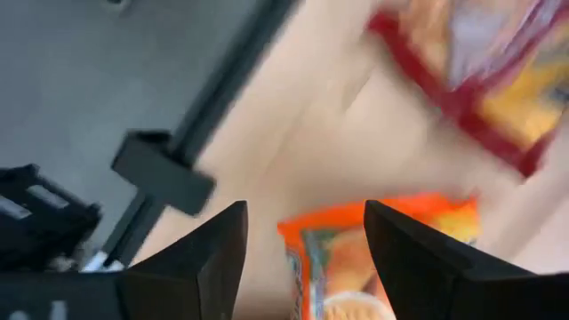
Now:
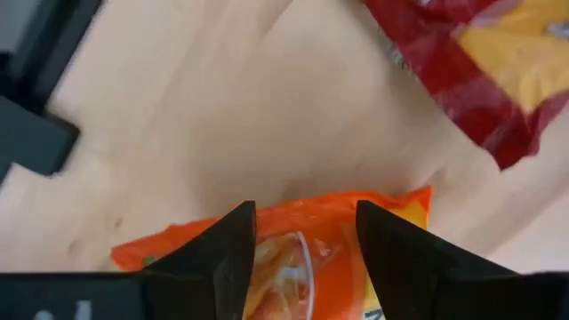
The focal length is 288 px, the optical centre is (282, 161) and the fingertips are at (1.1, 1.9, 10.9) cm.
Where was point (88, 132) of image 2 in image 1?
[220, 182]
